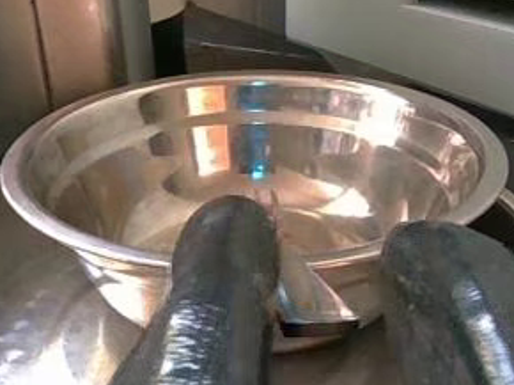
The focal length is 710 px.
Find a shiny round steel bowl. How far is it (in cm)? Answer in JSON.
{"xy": [358, 158], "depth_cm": 23.8}
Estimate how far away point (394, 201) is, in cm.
22.5
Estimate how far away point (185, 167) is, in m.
0.258
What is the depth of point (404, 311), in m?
0.084
